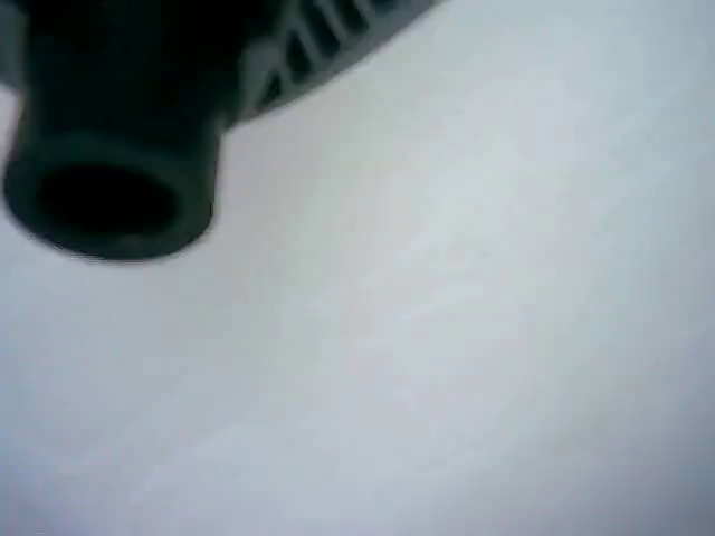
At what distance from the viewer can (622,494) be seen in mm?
214

